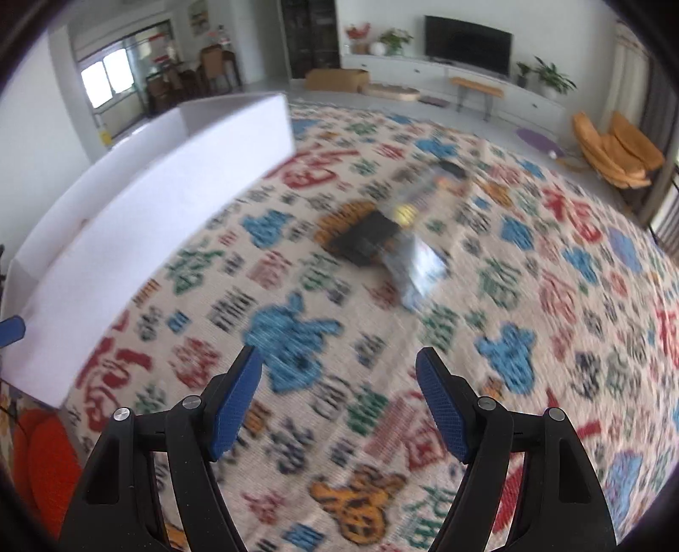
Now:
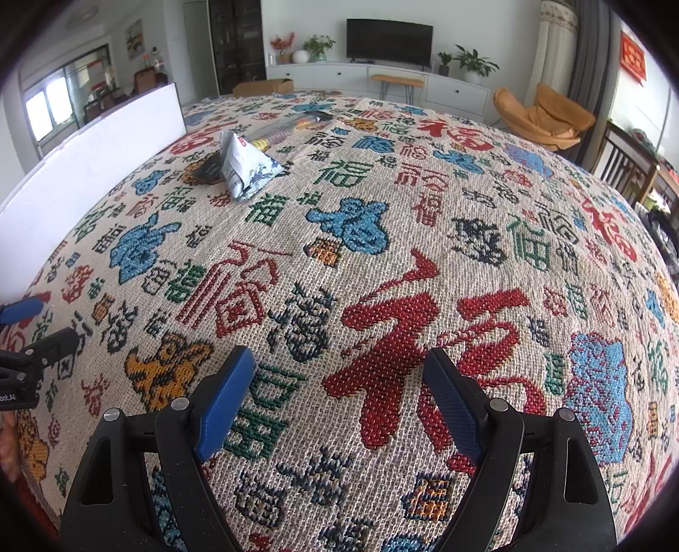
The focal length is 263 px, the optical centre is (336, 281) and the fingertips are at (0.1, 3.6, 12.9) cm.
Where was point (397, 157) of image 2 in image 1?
[537, 259]
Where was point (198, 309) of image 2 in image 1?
[387, 444]
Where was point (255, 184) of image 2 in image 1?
[423, 290]
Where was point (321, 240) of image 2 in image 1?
[489, 377]
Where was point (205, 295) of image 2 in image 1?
[393, 429]
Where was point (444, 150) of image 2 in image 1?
[569, 246]
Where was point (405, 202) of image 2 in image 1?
[547, 332]
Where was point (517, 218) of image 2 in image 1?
[614, 348]
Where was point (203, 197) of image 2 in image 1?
[358, 286]
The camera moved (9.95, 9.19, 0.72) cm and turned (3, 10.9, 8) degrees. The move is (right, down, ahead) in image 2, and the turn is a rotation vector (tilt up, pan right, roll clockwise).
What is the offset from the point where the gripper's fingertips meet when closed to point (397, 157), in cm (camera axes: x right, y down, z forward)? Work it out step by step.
In image 1: (537, 259)
Lens distortion: significant, but it mostly cancels in the depth
With the camera's turn undone = (537, 259) rotated by (-3, -10.9, -8) degrees = (463, 253)
Parallax in y = 253 - 157 = 96 px
Pixels from centre = 253 - 281 = -28 px
Depth = (focal length * move down - pixels from centre * move ahead) / parallax = (263 * 9.19 - (-28) * 0.72) / 96 = (2416.97 - (-20.16)) / 96 = 2437.13 / 96 = 25.4 cm
Right of the camera ≈ 6.6 cm
Down from the camera ≈ -13.3 cm
Offset = (right, down, depth) - fingertips = (6.6, -13.3, 25.4) - (0.1, 3.6, 12.9) = (6.5, -16.9, 12.5) cm
Is that point where the fingertips would close? no
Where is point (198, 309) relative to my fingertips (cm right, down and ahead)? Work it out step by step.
In image 1: (387, 444)
Lens distortion: too large to triangulate
Depth by eye ≈ 13.5 cm
Right of the camera ≈ -7.9 cm
Down from the camera ≈ 1.6 cm
Offset = (right, down, depth) - fingertips = (-7.9, 1.6, 13.5) - (0.1, 3.6, 12.9) = (-8.0, -2.0, 0.6) cm
Is that point where the fingertips would close? no
